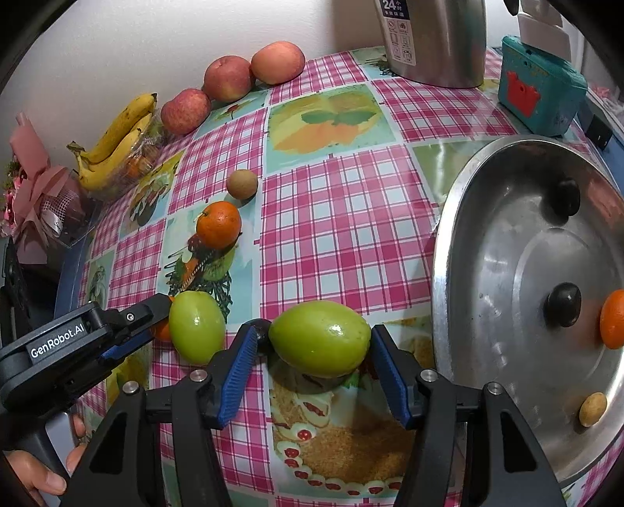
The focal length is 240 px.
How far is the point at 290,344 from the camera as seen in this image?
0.110 metres

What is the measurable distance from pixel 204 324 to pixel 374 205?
5.21 inches

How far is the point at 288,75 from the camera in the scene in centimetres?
24.0

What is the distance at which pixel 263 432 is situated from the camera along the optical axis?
0.413ft

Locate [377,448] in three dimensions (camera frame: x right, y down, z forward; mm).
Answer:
(38, 102, 104)

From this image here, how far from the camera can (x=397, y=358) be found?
0.087m

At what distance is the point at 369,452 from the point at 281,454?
0.182ft

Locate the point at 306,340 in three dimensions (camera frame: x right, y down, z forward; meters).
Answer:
(-0.002, 0.033, 0.106)

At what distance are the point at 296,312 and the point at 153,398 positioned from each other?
7.6 centimetres

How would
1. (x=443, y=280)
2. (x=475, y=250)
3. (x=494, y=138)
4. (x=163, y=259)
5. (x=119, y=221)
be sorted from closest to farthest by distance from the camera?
1. (x=443, y=280)
2. (x=475, y=250)
3. (x=494, y=138)
4. (x=163, y=259)
5. (x=119, y=221)

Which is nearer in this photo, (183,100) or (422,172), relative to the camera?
(422,172)

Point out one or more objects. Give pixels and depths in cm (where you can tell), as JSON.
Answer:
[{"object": "small dark fruit", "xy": [263, 332], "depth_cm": 13.1}, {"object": "large green fruit", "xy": [320, 337], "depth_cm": 10.5}, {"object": "brown fruit", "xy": [242, 183], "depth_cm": 17.5}, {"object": "steel bowl", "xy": [441, 293], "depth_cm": 9.3}, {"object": "steel kettle", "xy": [433, 39]}]

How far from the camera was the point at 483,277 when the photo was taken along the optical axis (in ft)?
0.370

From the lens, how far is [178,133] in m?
0.281

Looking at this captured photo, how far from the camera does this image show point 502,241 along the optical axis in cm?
11.5

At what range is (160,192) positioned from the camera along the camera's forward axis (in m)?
0.249

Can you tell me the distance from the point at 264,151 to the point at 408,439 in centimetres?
25.0

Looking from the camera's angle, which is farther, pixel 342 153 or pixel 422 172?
pixel 342 153
